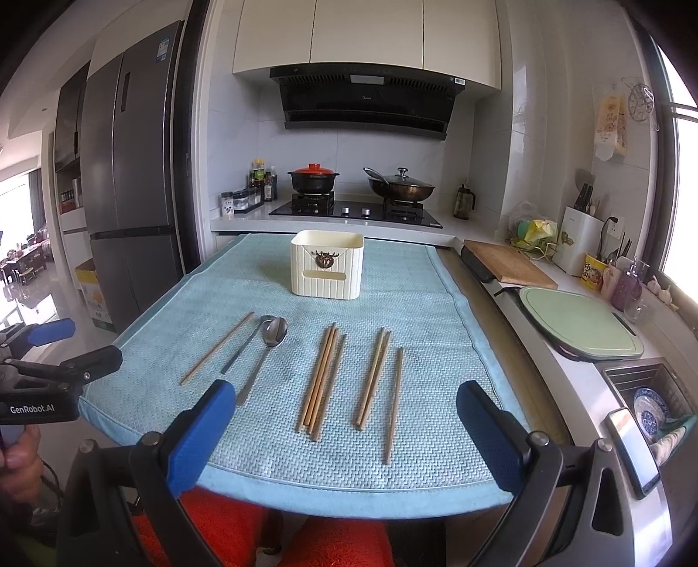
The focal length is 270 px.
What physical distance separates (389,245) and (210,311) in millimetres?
683

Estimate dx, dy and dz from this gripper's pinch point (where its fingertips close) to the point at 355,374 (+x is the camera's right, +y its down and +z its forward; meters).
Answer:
(0.016, 0.080, 0.290)

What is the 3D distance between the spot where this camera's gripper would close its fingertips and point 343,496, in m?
0.221

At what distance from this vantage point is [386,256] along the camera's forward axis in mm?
890

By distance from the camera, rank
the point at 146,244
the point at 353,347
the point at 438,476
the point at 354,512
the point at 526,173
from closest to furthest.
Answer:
the point at 354,512 < the point at 438,476 < the point at 353,347 < the point at 526,173 < the point at 146,244

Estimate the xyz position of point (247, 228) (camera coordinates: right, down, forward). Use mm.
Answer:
(-407, -306, 1040)

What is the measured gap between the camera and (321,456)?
28.8cm

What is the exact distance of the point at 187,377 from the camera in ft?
1.222

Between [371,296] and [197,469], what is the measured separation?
588 mm

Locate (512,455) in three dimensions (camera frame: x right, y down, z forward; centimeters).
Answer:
(5.4, 5.0, 6.3)

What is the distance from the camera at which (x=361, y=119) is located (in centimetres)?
118.0

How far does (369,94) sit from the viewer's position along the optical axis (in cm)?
103.9

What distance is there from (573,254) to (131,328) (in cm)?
137.3

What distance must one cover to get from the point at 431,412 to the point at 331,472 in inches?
6.65

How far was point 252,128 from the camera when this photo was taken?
4.066ft

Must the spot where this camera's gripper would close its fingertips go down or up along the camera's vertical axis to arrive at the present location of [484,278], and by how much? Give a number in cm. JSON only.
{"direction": "up", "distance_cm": 10.0}

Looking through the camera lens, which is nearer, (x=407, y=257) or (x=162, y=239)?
(x=407, y=257)

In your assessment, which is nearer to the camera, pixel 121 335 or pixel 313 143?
pixel 121 335

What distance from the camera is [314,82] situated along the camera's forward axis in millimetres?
989

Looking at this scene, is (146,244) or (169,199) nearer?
(169,199)

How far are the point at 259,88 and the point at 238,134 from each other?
1.305 ft

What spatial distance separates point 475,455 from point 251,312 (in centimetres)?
49.2

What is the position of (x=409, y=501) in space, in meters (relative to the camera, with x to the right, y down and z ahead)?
(0.075, 0.233, 0.243)

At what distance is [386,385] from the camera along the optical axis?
1.314 feet

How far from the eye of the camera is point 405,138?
4.228ft

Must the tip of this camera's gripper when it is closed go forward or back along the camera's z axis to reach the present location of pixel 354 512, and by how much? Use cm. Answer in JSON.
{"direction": "forward", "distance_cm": 10.7}

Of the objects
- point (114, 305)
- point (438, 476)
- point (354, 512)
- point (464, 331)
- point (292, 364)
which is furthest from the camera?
point (114, 305)
